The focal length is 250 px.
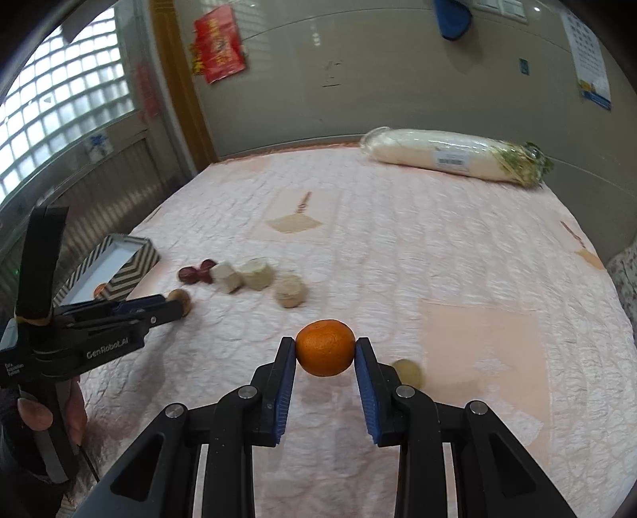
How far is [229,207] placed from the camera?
1.206ft

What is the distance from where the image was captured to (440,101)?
45.4 cm

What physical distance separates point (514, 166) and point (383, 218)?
0.242 metres

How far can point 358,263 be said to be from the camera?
0.732ft

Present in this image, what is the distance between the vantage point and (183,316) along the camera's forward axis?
21.3 centimetres

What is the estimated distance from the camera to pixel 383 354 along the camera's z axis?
156mm

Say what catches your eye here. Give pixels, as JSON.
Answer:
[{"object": "red poster", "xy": [219, 43]}]

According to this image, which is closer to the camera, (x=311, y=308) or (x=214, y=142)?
(x=311, y=308)

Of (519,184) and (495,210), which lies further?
(519,184)

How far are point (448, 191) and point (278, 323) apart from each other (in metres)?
0.284

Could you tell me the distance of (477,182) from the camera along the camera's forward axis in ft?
0.979

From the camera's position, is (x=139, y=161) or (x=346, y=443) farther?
(x=139, y=161)

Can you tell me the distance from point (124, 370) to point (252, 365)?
148 mm

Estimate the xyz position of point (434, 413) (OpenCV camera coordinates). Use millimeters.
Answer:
(36, 41, 64)

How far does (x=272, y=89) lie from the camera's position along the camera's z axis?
551 mm

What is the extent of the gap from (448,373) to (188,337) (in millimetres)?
210

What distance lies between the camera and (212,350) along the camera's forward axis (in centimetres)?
18.1

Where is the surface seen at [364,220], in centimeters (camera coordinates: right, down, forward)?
(5.1, -7.2, 27.1)
